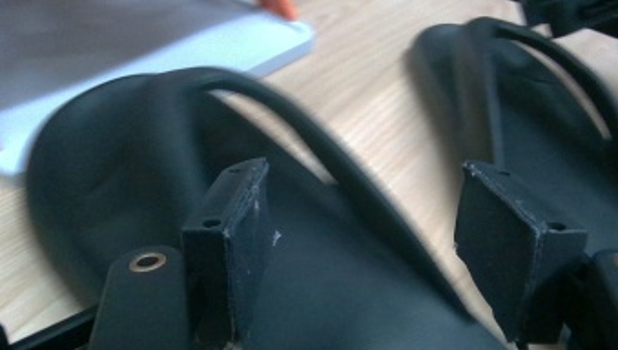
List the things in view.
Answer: In view are two dark flip-flop-like items, a pale grey flat object, a small orange piece, black gripper parts and a light wooden surface.
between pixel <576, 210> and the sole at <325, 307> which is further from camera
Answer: pixel <576, 210>
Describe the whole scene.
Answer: Two dark items that look like flip-flops with thong straps lie on a light wood-grain surface, with black gripper fingers in front of them. A pale grey, flat-looking object sits at the upper left, with a small bit of orange at its edge. The picture is somewhat blurry.
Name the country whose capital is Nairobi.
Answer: Kenya
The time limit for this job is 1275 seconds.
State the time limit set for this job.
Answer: 1275 seconds
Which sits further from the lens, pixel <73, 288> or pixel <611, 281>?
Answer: pixel <73, 288>
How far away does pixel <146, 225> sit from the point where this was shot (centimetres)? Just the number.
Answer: 17
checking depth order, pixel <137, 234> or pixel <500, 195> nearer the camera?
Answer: pixel <500, 195>
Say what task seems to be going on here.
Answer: The gripper seems to be reaching toward a dark flip-flop-like item on a wooden surface, perhaps to pick it up or move it.
